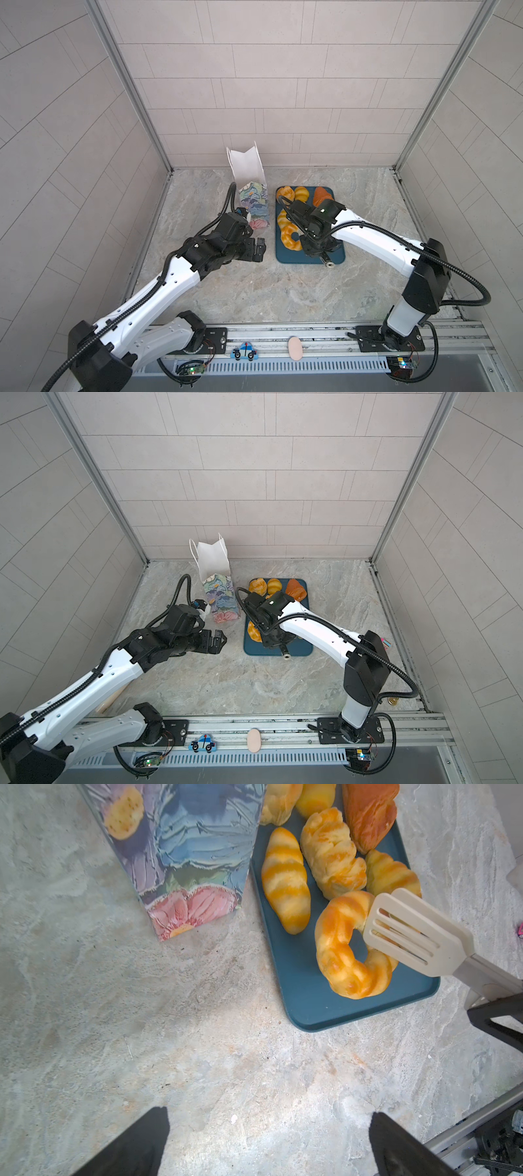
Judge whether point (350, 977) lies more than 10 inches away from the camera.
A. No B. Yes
A. No

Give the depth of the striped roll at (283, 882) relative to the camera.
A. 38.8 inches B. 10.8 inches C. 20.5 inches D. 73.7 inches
B. 10.8 inches

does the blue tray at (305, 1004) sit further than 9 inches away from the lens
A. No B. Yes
B. Yes

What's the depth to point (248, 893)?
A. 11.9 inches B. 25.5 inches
A. 11.9 inches

